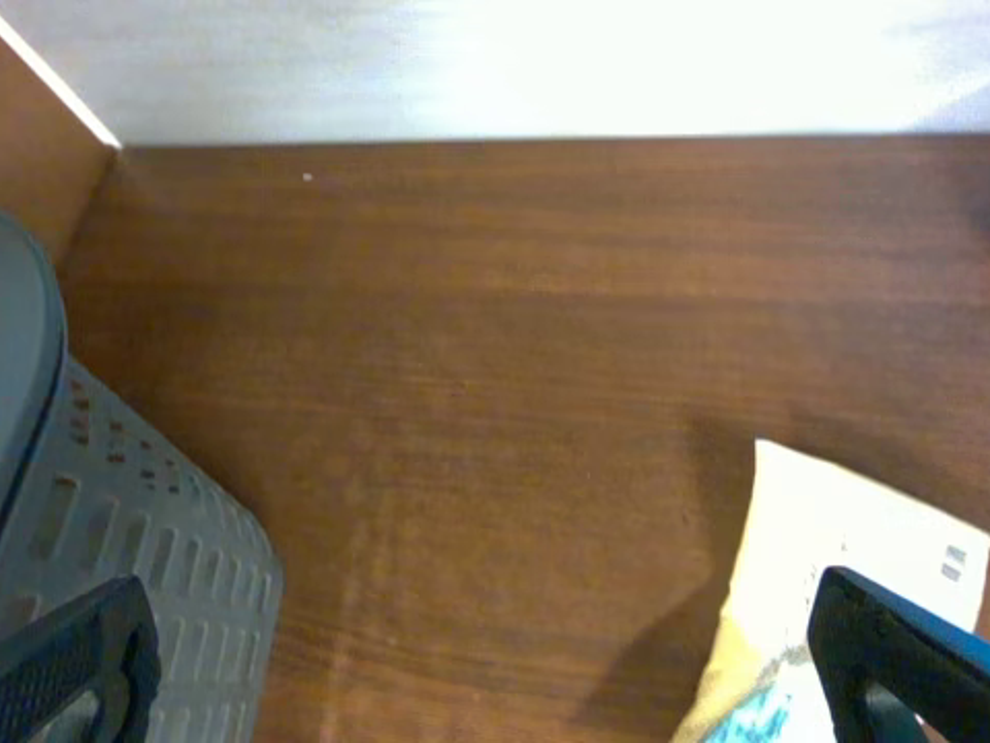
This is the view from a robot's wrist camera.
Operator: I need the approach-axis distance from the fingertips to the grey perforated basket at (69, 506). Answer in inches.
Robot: 4
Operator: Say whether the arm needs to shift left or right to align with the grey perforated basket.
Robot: left
